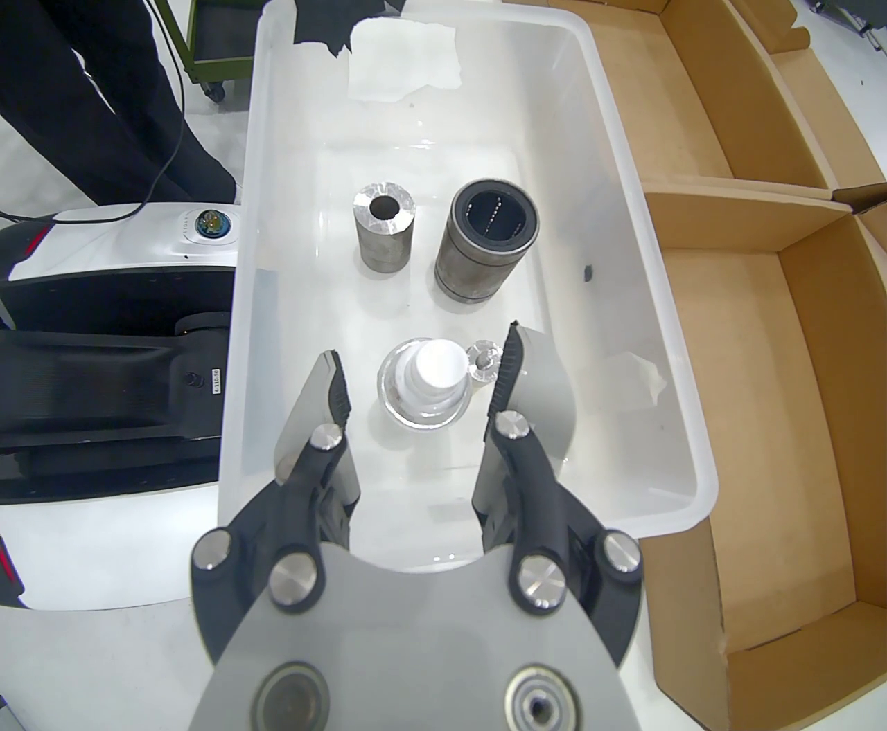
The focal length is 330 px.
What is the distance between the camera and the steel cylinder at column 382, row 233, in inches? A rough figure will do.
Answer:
Approximately 8 in.
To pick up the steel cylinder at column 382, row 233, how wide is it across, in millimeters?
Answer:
I'd estimate 35 mm.
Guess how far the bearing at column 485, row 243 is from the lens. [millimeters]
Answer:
I'd say 179 mm.
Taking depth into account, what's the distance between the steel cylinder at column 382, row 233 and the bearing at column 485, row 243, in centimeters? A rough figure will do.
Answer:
Just about 6 cm.
